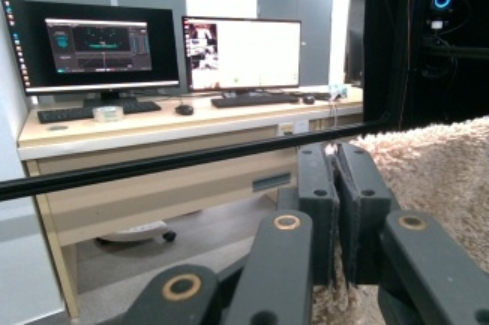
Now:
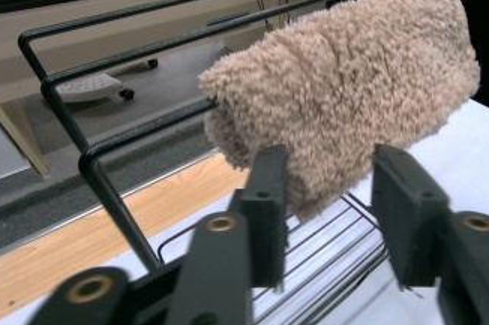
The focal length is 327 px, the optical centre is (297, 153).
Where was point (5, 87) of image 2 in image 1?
[70, 232]
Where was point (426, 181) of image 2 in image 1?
on the gripper
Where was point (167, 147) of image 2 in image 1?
hidden
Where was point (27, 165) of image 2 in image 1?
[62, 307]
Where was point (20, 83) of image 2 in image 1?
[85, 228]
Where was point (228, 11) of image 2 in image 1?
[272, 170]
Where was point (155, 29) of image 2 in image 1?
[207, 185]
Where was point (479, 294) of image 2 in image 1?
on the gripper
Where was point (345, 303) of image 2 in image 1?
out of view
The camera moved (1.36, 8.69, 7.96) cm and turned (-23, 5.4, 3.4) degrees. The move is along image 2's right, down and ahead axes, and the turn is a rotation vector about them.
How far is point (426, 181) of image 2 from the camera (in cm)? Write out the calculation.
Same point in image 1: it moves with the camera, so can't triangulate
Depth by eye ≈ 7.9 cm
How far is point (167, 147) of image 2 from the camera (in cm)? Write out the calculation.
Same point in image 1: hidden, so can't triangulate
Depth by eye ≈ 139.2 cm
